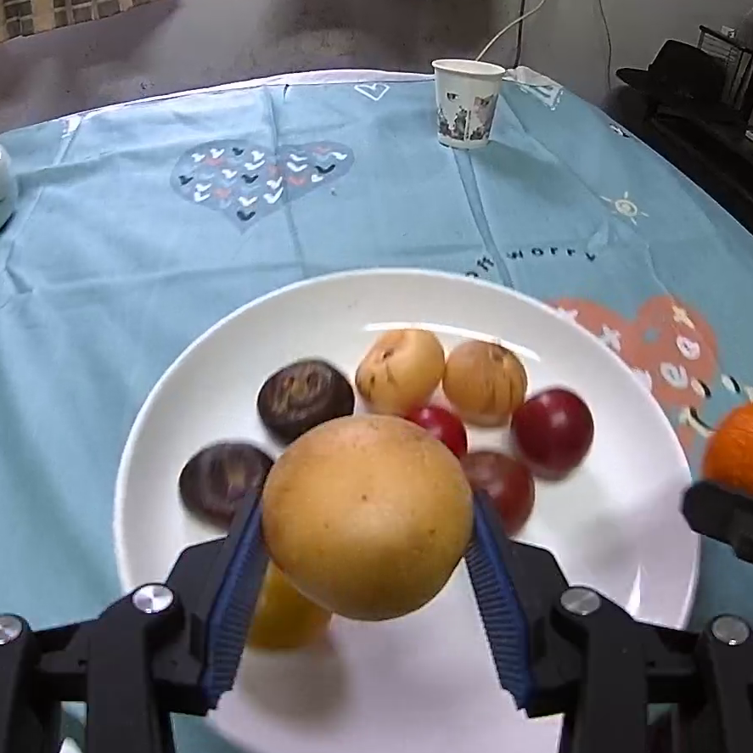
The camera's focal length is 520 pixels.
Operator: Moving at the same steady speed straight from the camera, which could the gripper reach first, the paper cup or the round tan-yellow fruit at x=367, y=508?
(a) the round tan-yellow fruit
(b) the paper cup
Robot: a
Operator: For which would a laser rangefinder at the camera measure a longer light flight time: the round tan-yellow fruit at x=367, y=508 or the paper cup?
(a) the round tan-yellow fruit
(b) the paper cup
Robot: b
